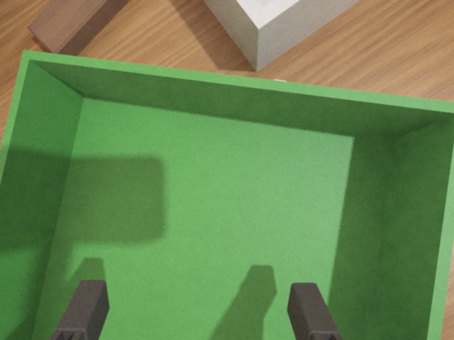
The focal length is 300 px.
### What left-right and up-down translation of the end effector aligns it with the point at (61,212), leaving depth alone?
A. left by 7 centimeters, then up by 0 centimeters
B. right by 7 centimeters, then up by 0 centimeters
A

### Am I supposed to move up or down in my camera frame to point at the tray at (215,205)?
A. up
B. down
A

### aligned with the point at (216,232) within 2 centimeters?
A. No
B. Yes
B

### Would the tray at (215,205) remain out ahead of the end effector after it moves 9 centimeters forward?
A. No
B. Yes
A

